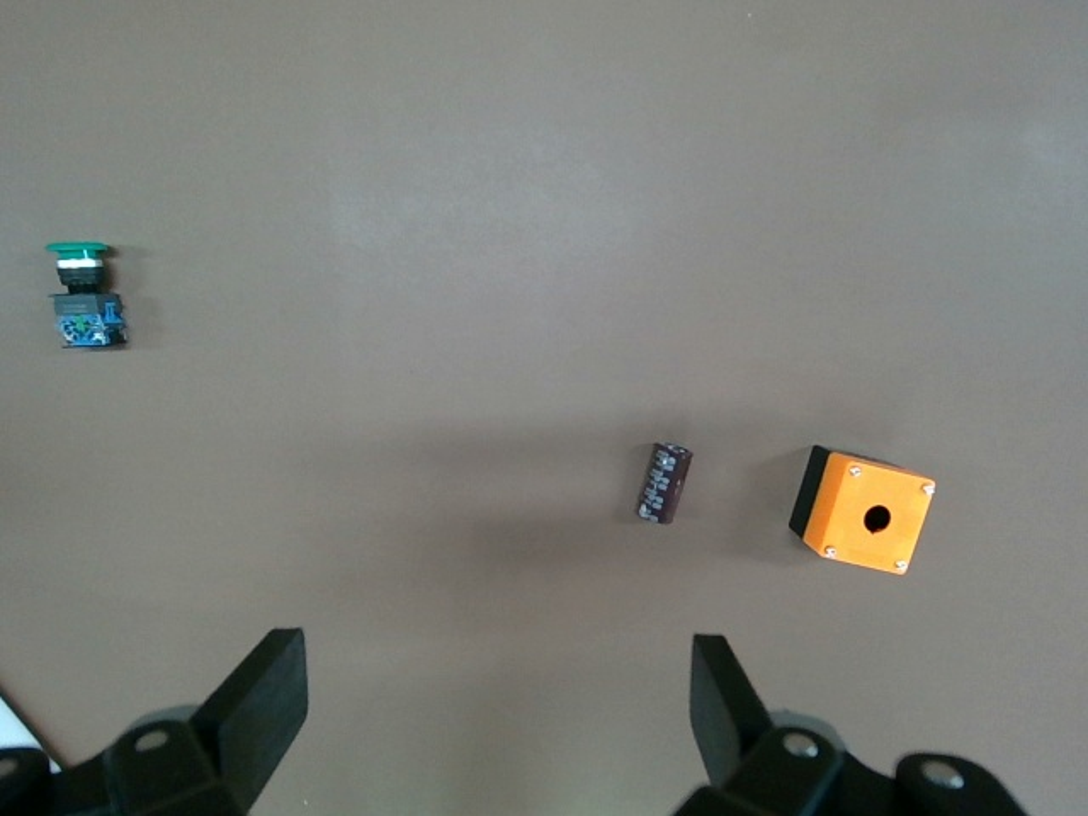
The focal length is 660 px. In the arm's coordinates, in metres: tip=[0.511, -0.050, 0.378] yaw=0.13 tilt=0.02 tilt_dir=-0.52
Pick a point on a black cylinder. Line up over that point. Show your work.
Black cylinder: at (663, 481)
Where the gripper would land: (522, 422)
Error right in the image ≈ 0.113 m
Error up in the image ≈ -0.047 m
Image right, in the arm's axes = (cos(yaw), sin(yaw)) = (cos(0.13), sin(0.13)) = (0.992, 0.130)
Image up, in the arm's axes = (-sin(yaw), cos(yaw)) = (-0.130, 0.992)
Move = error right · image right + error up · image up = 0.113 · (0.992, 0.130) + (-0.047) · (-0.130, 0.992) = (0.118, -0.032) m
New position = tip + move = (0.511, -0.050) + (0.118, -0.032) = (0.629, -0.082) m
Length of the move = √(0.118² + (-0.032)²) = 0.122 m
Already lined up (within 0.02 m)? 0.122 ≥ 0.02, so no
